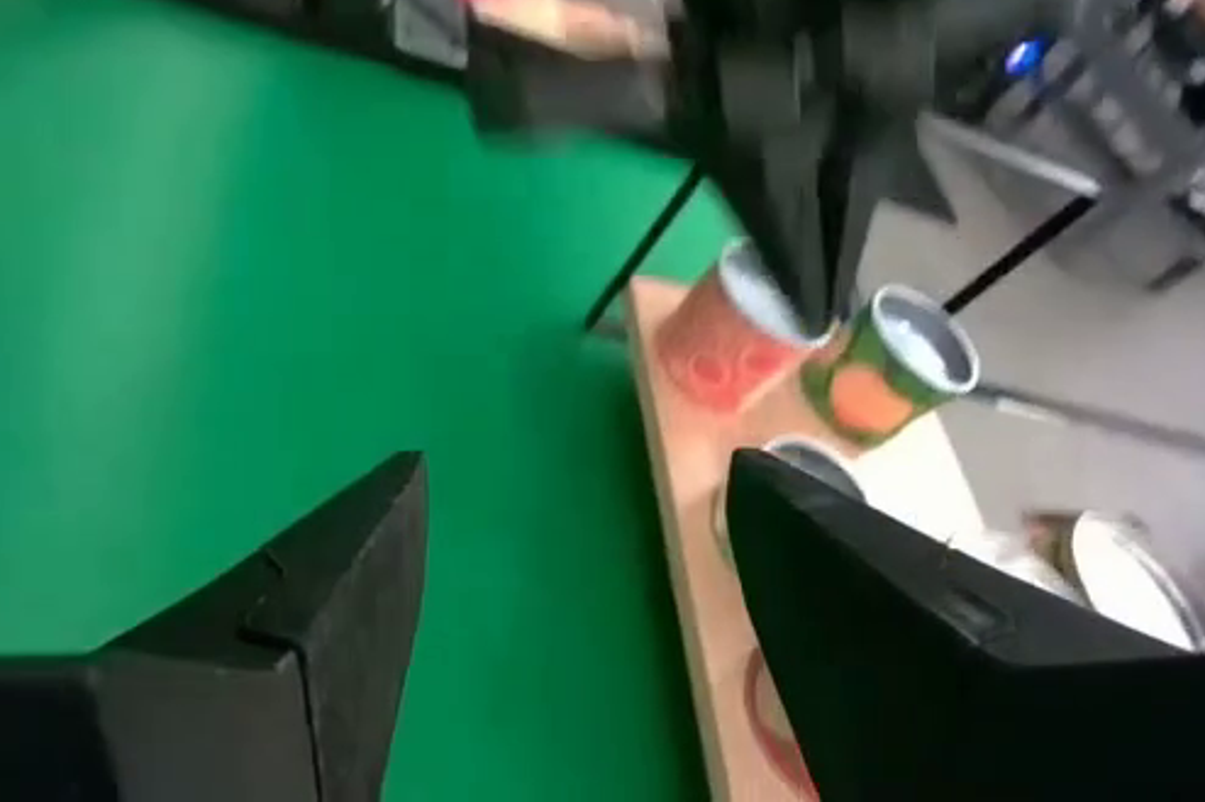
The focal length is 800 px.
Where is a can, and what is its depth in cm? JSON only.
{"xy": [898, 364], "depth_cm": 37.9}
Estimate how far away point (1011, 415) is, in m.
2.168
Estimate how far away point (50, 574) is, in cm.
27.4
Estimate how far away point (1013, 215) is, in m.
3.035
